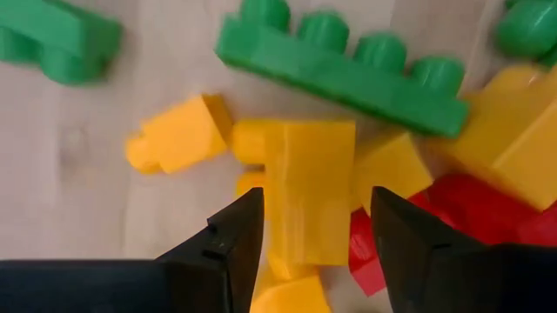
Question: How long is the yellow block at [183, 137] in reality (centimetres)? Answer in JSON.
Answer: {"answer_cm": 6}

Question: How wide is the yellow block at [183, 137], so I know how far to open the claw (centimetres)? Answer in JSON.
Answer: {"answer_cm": 3}

